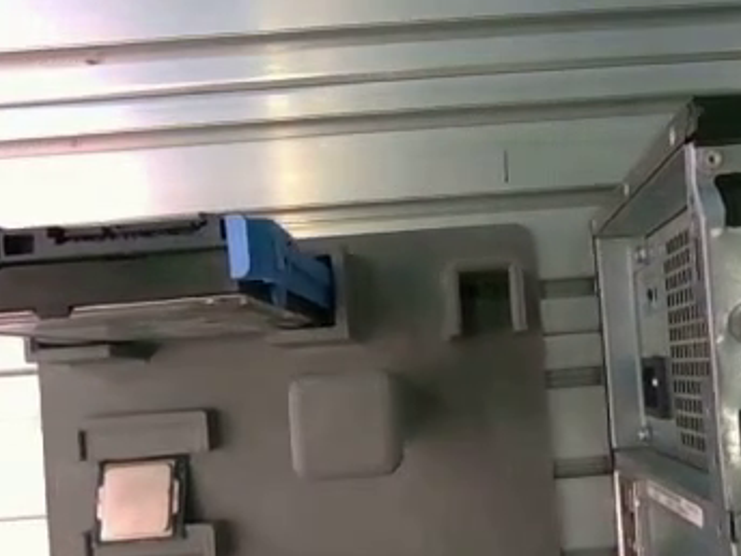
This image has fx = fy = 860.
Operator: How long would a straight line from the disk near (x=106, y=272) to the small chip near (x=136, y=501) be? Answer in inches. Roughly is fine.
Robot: Straight line: 7 in.
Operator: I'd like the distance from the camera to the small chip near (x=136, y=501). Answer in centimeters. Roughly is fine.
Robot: Estimated at 35 cm.
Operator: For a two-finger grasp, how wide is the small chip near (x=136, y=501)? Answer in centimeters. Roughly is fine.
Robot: I'd put it at 3 cm.
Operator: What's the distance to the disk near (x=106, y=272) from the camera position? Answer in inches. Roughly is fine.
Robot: I'd estimate 9 in.
